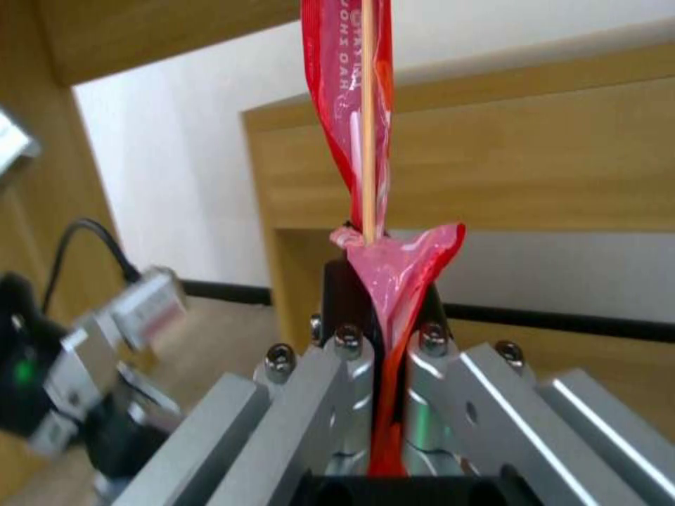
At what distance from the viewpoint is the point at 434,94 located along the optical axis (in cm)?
25.5

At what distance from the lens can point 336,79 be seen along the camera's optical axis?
0.14 meters

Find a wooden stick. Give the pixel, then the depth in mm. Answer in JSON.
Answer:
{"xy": [368, 141], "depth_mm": 140}

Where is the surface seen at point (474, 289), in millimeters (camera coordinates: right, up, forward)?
(316, -66, 791)

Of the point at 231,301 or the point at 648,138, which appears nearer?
the point at 648,138

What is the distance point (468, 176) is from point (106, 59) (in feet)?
2.31

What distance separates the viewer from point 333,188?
0.31 metres

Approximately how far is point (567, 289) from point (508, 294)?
0.374ft

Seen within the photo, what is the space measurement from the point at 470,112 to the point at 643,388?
1.614ft

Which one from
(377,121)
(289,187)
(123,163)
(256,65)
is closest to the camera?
(377,121)

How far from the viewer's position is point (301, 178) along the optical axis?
31.9 centimetres

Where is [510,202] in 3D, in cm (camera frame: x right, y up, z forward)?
(13.1, 2.8, 25.8)

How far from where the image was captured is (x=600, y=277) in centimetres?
69.0

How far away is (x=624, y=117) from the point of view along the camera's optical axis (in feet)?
0.71

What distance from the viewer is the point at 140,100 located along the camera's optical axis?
0.98m

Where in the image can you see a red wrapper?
(394, 274)

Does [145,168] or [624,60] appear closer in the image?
[624,60]

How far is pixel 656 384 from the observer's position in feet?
1.65

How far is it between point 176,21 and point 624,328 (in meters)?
0.94
